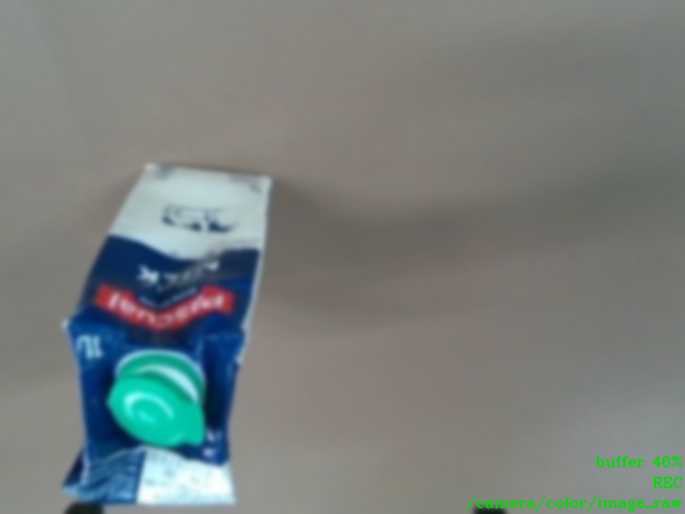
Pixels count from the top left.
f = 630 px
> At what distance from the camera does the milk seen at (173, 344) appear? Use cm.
Approx. 22.3 cm.
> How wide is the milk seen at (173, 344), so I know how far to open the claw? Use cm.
Approx. 6.2 cm.
